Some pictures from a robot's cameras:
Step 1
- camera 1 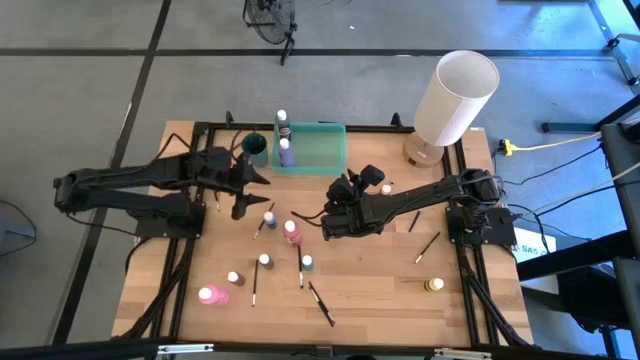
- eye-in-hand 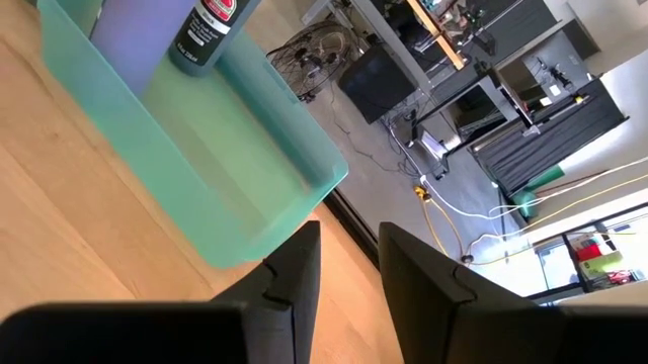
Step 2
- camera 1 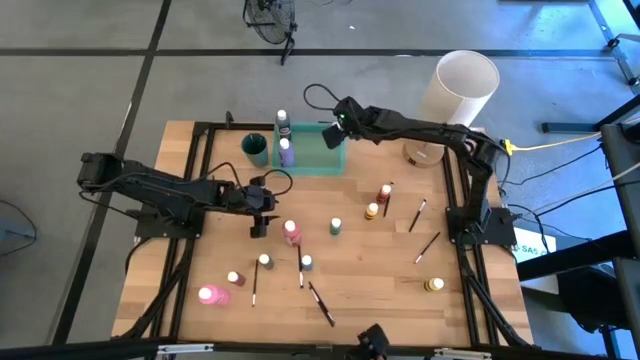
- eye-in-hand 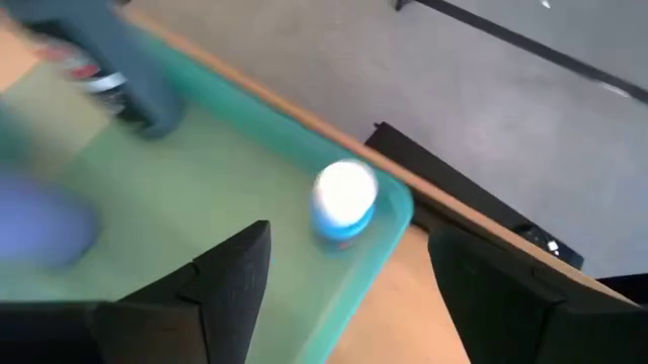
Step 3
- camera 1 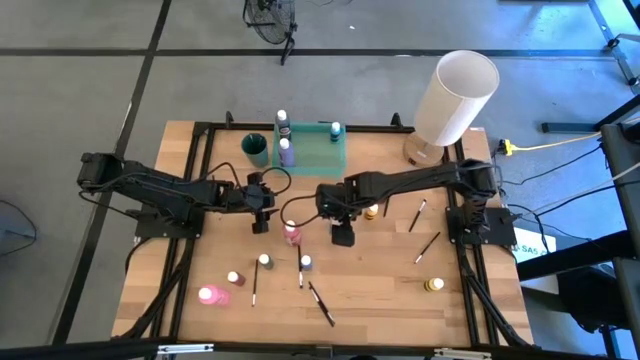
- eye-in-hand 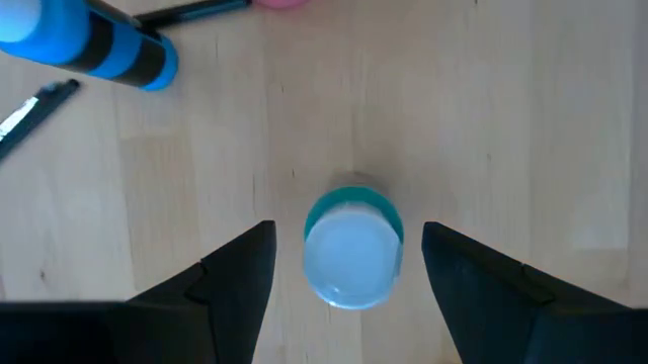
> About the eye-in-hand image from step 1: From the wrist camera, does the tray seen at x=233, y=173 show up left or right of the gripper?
Pretty sure it's left.
